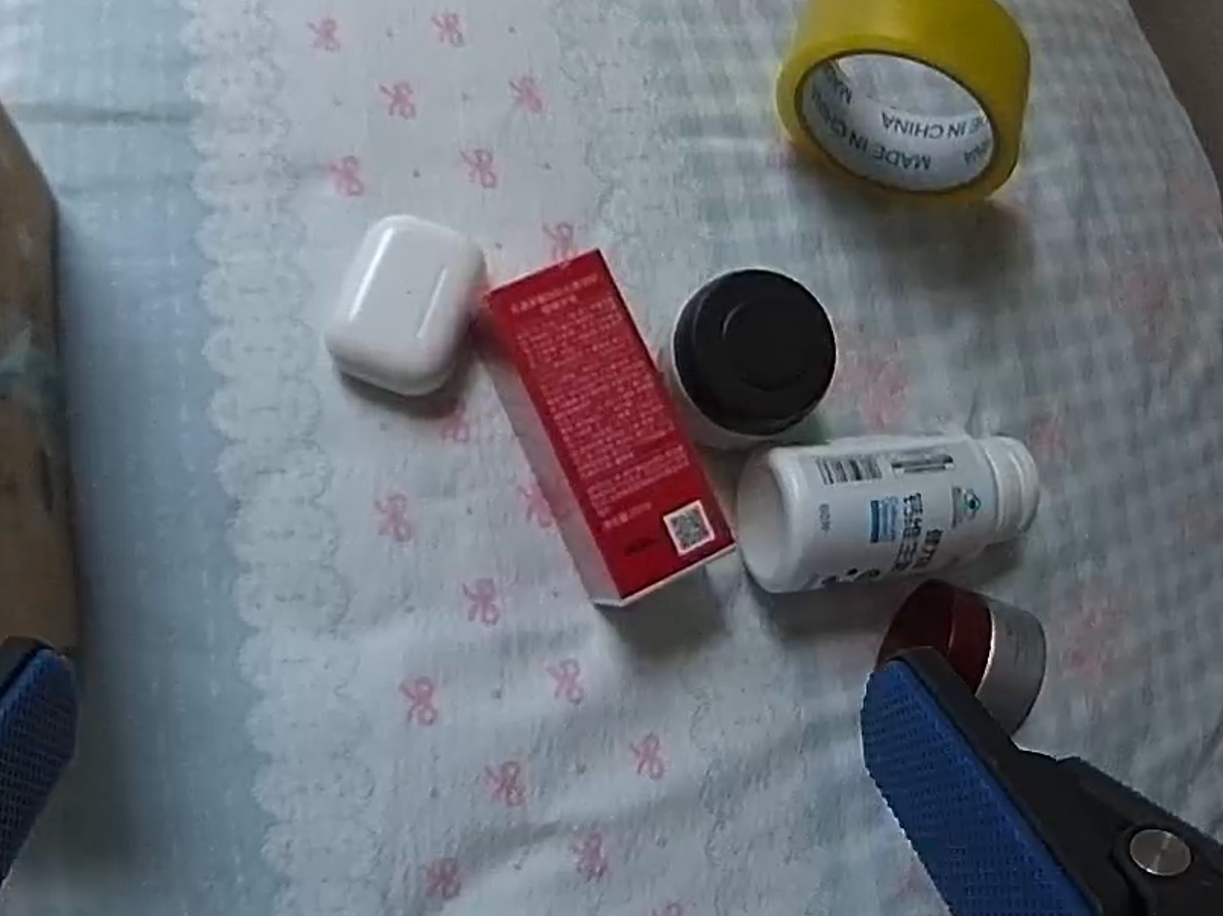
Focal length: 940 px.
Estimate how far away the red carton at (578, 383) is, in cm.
28.2
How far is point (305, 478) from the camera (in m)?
0.30
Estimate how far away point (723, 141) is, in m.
0.34
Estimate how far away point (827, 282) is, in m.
0.33
